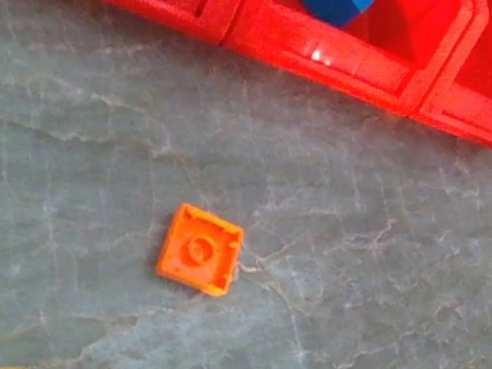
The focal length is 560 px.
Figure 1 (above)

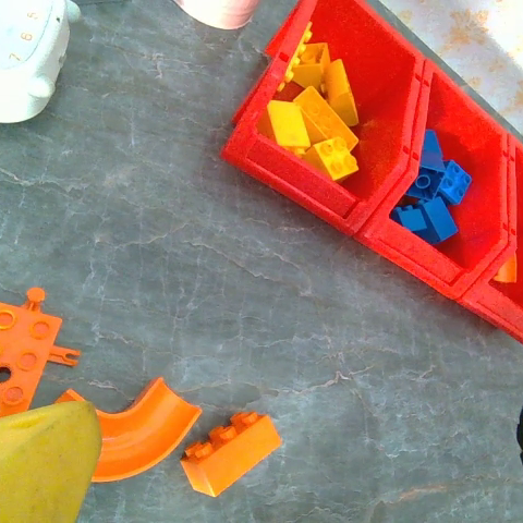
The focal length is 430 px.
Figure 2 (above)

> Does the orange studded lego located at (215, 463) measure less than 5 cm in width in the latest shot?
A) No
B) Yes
B
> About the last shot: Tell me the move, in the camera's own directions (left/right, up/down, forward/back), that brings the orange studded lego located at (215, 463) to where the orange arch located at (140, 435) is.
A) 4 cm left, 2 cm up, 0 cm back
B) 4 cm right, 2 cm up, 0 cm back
A
